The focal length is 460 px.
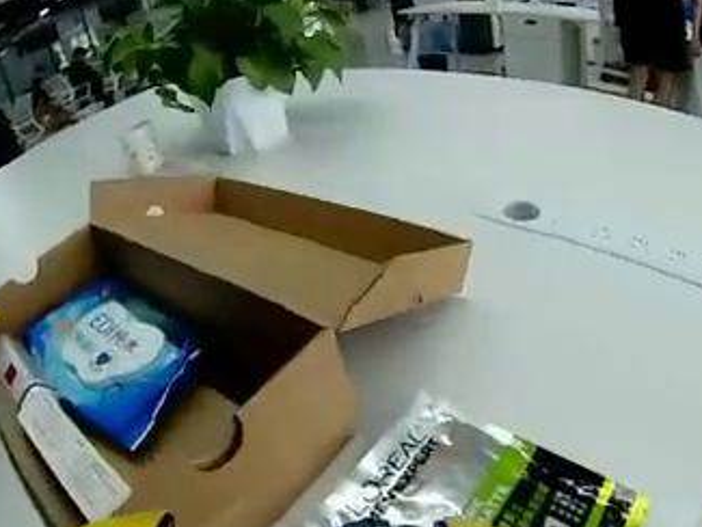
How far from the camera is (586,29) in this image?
2692 millimetres

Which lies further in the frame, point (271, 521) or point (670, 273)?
point (670, 273)

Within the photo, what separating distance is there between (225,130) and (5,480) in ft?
1.900

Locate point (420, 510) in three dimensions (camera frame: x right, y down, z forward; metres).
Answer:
(0.039, 0.128, 0.213)

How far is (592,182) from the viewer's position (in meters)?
0.491

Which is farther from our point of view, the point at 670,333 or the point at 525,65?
the point at 525,65

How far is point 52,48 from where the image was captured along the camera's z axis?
476.8cm

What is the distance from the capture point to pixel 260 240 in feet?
1.339

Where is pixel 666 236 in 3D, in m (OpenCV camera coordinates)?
(0.324, -0.035, 0.389)

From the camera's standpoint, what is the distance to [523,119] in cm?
68.7

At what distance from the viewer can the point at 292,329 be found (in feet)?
0.761

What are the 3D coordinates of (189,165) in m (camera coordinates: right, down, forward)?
(-0.267, -0.169, 0.723)

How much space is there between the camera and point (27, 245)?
0.600 m

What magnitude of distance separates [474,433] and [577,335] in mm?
118

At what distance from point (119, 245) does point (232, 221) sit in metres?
0.134

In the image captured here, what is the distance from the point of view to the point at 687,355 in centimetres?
26.9

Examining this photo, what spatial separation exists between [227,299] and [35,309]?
22.0cm

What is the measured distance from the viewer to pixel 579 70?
2.953m

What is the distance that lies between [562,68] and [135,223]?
317.5 centimetres

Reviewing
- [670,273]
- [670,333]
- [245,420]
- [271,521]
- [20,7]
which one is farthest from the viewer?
[20,7]

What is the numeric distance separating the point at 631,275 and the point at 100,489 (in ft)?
1.370

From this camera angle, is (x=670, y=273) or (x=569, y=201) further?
(x=569, y=201)

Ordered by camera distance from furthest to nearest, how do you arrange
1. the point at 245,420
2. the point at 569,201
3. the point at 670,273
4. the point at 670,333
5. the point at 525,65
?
the point at 525,65
the point at 569,201
the point at 670,273
the point at 670,333
the point at 245,420
